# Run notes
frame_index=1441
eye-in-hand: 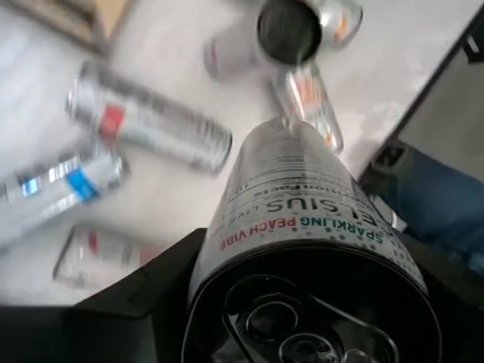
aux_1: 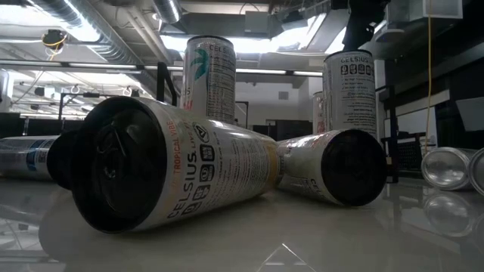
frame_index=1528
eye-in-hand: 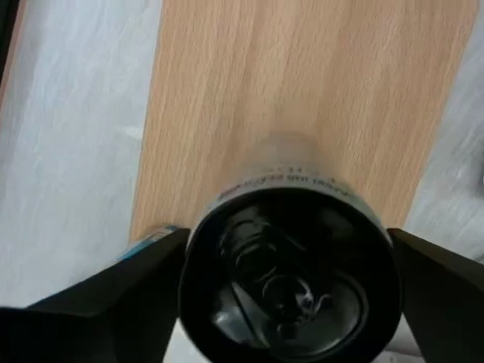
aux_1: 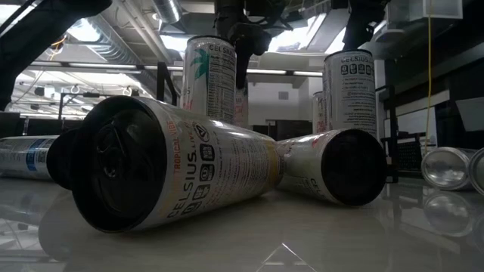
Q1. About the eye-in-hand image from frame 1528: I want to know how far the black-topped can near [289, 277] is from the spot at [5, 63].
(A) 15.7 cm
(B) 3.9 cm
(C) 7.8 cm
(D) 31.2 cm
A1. D

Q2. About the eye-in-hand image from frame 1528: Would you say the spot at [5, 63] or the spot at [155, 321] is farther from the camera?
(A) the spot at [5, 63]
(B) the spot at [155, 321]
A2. A

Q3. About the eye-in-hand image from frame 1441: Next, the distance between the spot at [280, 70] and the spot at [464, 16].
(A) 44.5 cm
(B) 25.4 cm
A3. A

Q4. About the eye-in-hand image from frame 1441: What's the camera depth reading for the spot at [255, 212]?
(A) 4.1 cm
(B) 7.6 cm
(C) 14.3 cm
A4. B

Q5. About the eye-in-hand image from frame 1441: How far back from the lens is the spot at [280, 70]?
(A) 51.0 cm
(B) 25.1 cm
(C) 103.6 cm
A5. B

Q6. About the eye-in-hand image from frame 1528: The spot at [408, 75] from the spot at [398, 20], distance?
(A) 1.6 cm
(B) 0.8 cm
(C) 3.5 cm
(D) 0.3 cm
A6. C

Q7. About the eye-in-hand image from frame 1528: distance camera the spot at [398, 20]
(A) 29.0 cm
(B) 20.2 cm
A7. B

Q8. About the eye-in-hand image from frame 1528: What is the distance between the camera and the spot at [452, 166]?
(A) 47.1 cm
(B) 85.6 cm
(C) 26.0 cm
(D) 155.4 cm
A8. C

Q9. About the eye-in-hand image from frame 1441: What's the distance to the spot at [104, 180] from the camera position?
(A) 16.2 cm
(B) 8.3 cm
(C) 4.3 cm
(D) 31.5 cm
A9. D

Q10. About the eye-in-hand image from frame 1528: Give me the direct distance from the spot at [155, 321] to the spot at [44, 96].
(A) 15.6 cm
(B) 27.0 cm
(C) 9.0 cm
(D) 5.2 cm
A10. B

